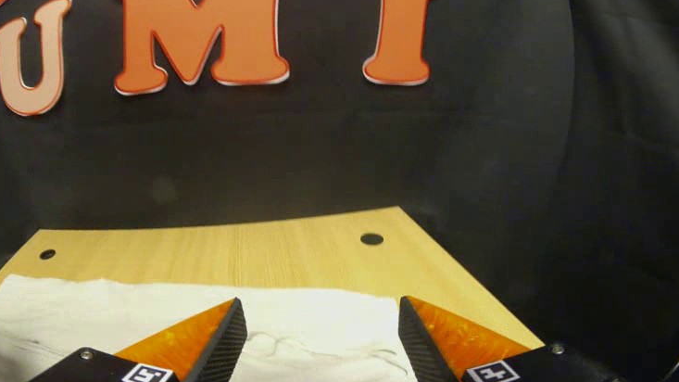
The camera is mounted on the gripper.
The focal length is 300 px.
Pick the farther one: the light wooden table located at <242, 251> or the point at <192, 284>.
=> the light wooden table located at <242, 251>
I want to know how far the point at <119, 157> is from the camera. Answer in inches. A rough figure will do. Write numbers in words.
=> twenty inches
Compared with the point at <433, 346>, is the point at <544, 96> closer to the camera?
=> no
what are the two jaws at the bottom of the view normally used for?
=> gripping and picking things up
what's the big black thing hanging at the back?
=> a dark cloth or curtain
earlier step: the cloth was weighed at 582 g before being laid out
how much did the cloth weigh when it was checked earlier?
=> the cloth weighed 582 g.
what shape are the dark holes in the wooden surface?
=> round
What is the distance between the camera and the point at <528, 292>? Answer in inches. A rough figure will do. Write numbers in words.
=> thirty-two inches
